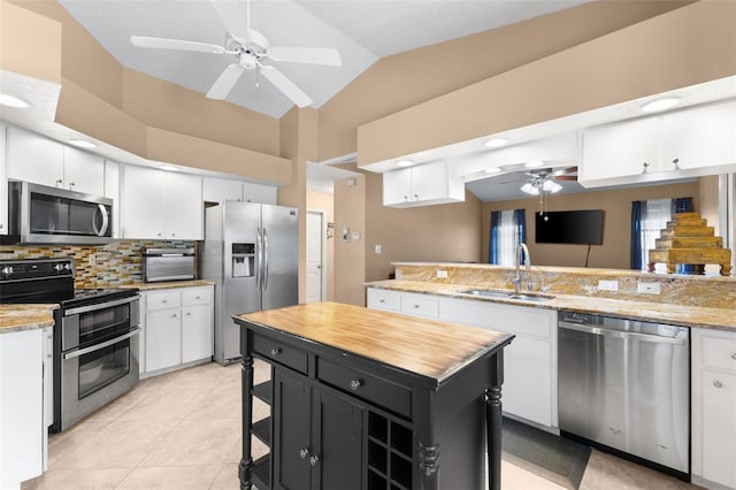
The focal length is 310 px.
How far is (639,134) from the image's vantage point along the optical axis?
6.66 ft

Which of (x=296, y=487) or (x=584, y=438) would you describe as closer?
(x=296, y=487)

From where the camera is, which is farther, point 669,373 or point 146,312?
point 146,312

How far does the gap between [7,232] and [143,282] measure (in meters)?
1.42

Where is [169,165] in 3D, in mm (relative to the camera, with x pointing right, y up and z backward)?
(-2130, 858, -3363)

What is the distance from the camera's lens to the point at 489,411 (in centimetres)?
132

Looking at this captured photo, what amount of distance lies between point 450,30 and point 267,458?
363cm

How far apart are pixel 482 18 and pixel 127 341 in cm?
424

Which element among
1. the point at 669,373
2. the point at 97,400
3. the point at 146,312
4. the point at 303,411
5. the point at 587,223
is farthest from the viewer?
the point at 587,223

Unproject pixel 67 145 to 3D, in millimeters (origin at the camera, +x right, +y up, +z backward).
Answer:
(-2554, 845, -2660)

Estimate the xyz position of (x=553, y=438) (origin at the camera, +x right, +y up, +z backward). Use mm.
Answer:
(1291, -1347, -2178)

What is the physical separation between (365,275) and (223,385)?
197cm

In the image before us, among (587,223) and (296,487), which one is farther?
(587,223)

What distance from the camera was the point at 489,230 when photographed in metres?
7.50

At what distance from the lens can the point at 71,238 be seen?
260 centimetres

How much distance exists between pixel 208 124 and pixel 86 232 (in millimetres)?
1911

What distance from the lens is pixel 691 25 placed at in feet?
5.53

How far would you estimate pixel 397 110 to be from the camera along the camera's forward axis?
347 cm

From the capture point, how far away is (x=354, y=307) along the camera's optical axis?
6.37 feet

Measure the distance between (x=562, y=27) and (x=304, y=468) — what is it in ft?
11.0

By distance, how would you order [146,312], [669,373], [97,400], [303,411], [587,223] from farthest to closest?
[587,223] → [146,312] → [97,400] → [669,373] → [303,411]

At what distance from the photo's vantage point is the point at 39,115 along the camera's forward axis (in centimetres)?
208

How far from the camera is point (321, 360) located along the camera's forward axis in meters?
1.29
